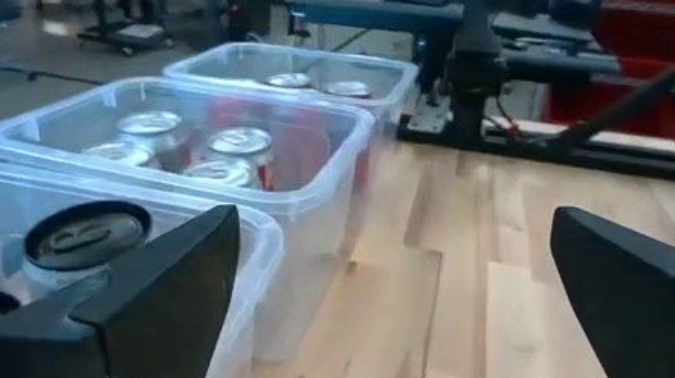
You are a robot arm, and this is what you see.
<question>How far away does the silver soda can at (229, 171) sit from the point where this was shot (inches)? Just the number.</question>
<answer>14.5</answer>
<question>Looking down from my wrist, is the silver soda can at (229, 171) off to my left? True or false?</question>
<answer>true</answer>
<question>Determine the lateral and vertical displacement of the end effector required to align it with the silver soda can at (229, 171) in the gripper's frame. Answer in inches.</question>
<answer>4.1 to the left, 3.6 down</answer>
